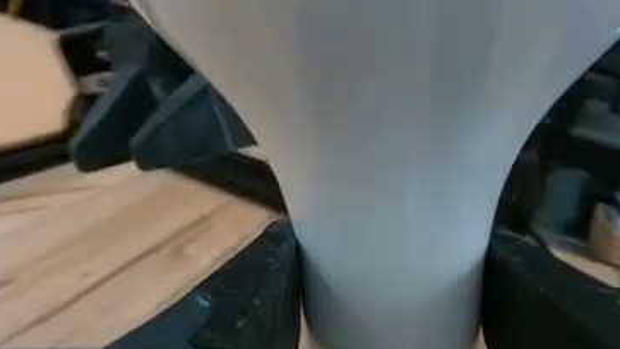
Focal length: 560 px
(1) Has point (432, 242) got more than 100 millimetres of space between it and the camera? Return a boolean.
Solution: false
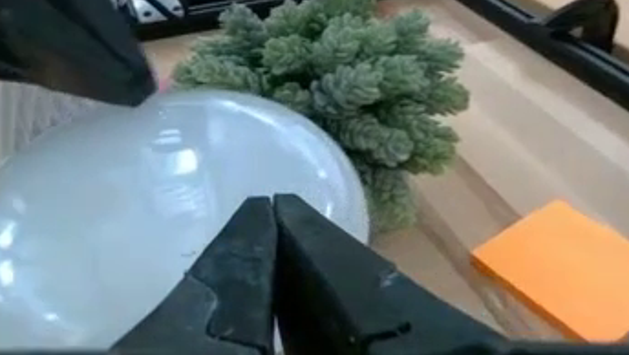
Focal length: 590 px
(2) Has point (483, 50) got more than 800 millimetres of space between it and the camera? Return a boolean.
Solution: false
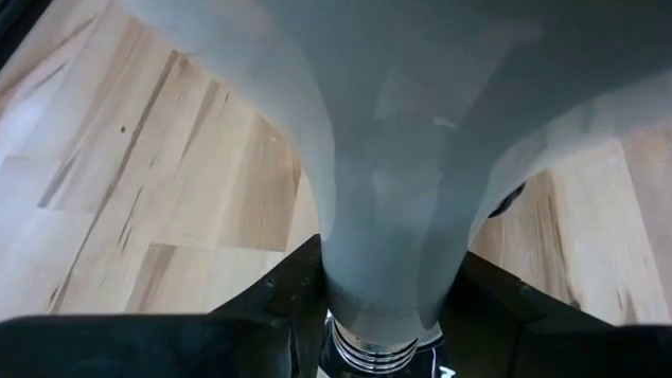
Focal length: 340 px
(3) Has point (227, 325) got more than 77 millimetres of space between it and the camera? Return a boolean.
Solution: false
